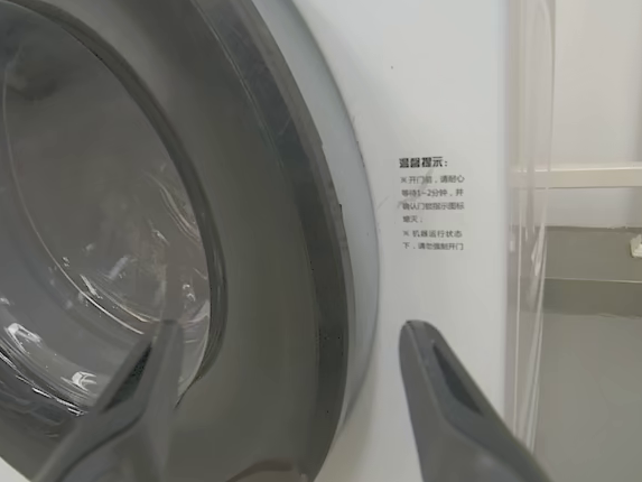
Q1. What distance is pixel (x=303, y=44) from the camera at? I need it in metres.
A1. approximately 0.244 m

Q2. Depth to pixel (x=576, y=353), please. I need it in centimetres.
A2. approximately 89.0 cm

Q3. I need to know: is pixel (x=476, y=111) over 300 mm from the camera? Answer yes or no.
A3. no

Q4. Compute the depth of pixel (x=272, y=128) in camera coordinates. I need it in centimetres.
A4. approximately 22.2 cm

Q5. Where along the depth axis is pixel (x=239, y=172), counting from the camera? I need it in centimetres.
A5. approximately 24.3 cm

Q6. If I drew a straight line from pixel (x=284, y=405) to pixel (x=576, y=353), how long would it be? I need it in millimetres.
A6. approximately 732 mm

